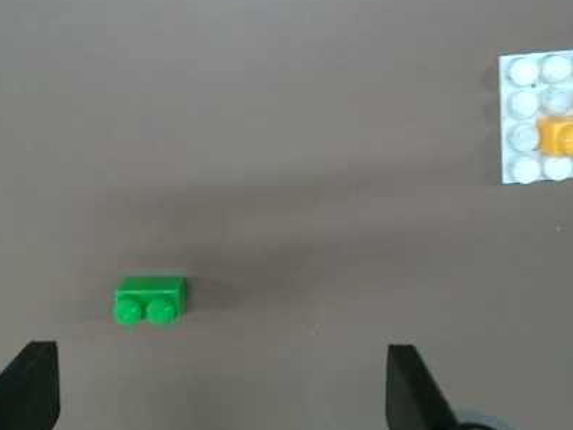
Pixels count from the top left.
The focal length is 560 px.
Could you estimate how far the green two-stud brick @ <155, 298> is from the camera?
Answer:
Maybe 21.6 in.
